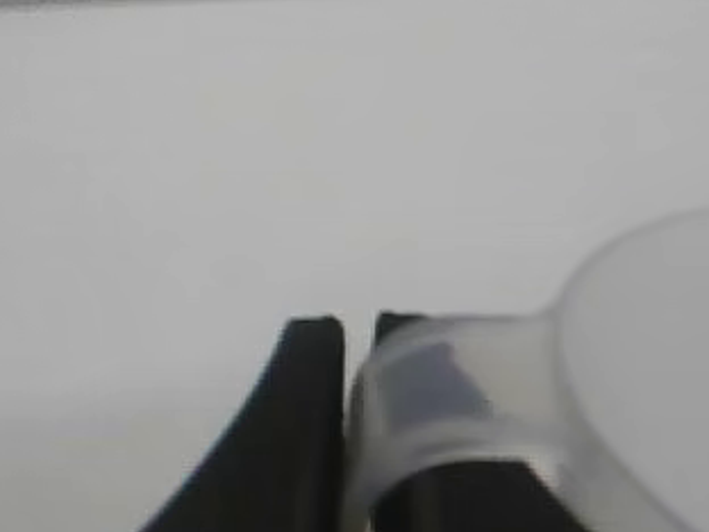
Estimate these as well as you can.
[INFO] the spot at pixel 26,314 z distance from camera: 280 mm.
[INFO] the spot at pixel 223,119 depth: 343 mm.
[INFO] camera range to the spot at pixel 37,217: 306 mm.
